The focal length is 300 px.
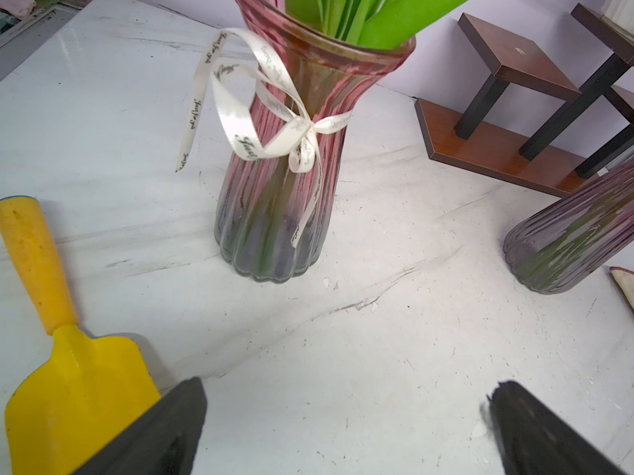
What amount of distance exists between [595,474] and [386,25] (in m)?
0.172

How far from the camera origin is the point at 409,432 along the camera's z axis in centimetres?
25.3

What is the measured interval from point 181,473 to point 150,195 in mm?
280

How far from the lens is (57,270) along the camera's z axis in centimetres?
24.2

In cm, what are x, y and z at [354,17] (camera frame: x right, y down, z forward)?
(1.9, -10.4, 14.6)

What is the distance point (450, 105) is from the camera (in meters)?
0.576

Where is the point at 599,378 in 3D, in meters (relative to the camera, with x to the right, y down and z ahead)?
(0.348, 0.163, 0.333)

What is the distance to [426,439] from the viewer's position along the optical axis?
0.831 feet

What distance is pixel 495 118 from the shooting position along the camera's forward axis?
596 millimetres

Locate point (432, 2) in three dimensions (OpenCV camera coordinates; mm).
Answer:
(56, -106, 135)

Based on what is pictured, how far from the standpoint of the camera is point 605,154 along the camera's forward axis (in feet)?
1.746

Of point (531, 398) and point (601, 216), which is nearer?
point (531, 398)

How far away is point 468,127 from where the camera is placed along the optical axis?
50.3 centimetres

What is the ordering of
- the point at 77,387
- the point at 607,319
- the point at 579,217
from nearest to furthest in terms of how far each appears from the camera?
the point at 77,387
the point at 579,217
the point at 607,319

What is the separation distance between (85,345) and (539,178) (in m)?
0.681

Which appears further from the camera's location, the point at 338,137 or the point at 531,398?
the point at 338,137

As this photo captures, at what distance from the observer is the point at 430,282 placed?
0.346 metres

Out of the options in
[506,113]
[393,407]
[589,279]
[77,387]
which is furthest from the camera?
[506,113]

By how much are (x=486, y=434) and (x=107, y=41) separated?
620mm

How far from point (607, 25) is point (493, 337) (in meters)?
0.439

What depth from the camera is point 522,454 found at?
0.262 feet

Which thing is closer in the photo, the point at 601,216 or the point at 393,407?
the point at 393,407

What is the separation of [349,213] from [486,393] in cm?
23.3
